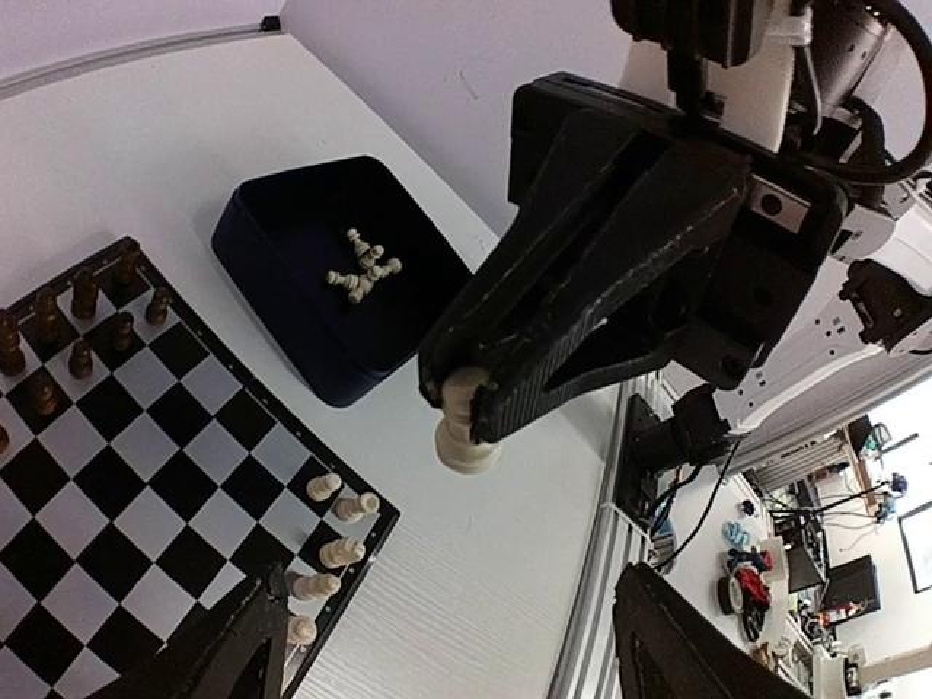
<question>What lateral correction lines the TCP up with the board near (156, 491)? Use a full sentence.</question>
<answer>The left/right gap between the gripper fingers and the board near (156, 491) measures 6.6 in to the left.</answer>
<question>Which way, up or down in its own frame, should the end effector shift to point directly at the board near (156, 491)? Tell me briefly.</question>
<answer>Shift down.</answer>
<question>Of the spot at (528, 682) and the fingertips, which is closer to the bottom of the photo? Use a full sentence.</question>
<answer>The spot at (528, 682) is closer to the bottom edge than the fingertips.</answer>
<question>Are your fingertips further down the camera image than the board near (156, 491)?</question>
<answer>Yes.</answer>
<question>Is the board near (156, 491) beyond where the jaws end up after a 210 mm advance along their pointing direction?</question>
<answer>no</answer>
